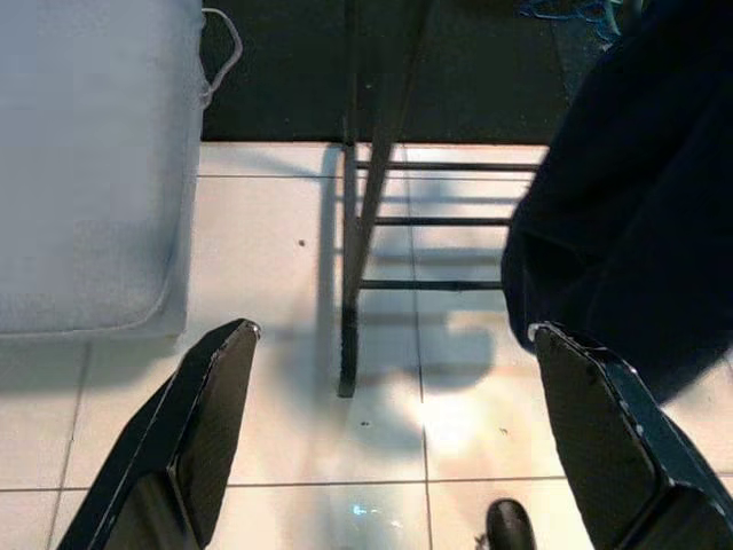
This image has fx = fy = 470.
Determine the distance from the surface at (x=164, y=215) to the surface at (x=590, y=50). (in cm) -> 107.5 cm.
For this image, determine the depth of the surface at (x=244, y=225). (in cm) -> 88.2 cm.
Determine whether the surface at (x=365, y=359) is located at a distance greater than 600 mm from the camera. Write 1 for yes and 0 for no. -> 1
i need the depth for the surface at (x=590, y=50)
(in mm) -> 1116 mm.
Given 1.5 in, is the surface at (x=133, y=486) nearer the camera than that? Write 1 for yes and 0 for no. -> 0
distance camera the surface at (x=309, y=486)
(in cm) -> 72.8 cm.
